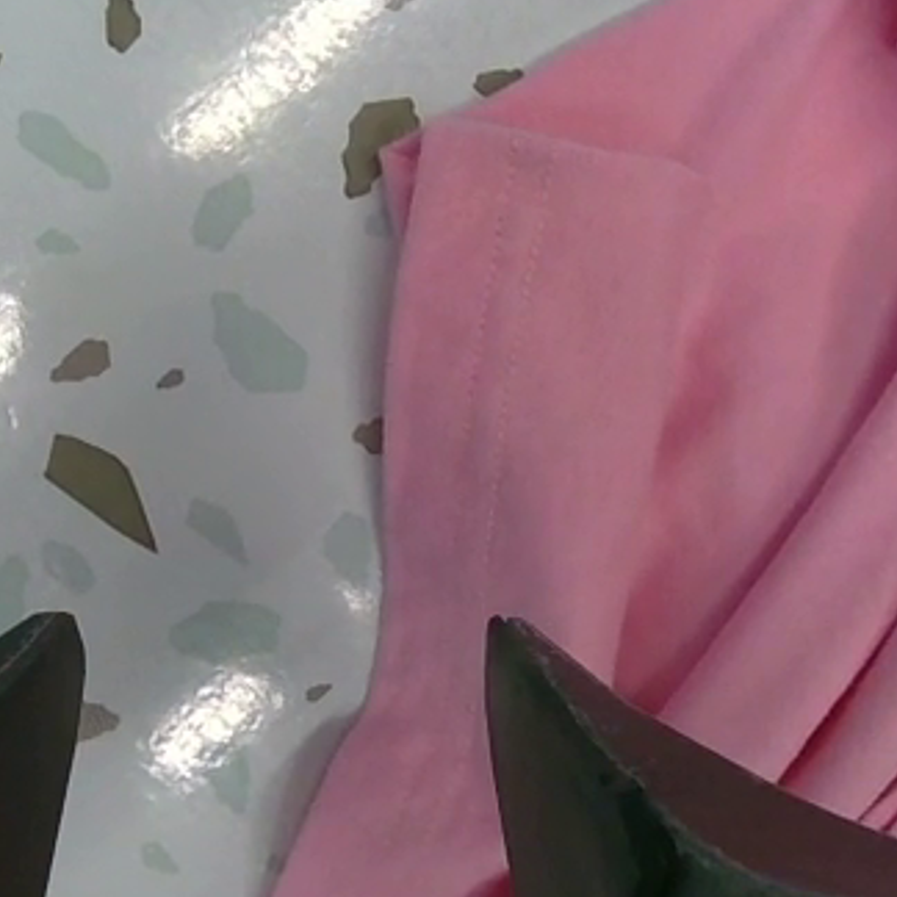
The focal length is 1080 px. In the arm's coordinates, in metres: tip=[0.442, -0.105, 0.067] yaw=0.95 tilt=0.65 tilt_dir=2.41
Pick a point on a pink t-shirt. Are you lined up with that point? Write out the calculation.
Pink t-shirt: pixel (765, 339)
Where the gripper would land if lowered vertically: (266, 533)
Gap right in the picture: about 0.095 m
Gap up in the picture: about 0.036 m
Picture right, in the arm's axes = (cos(yaw), sin(yaw)) = (cos(0.95), sin(0.95)) = (0.582, 0.813)
Picture up, in the arm's axes = (-sin(yaw), cos(yaw)) = (-0.813, 0.582)
Move = gap right * picture right + gap up * picture up = 0.095 * (0.582, 0.813) + 0.036 * (-0.813, 0.582) = (0.026, 0.098) m
New position = tip + move = (0.442, -0.105) + (0.026, 0.098) = (0.468, -0.007) m
Distance to move = sqrt(0.026^2 + 0.098^2) = 0.101 m
Lined up (within 0.02 m)? 0.101 >= 0.02, so no
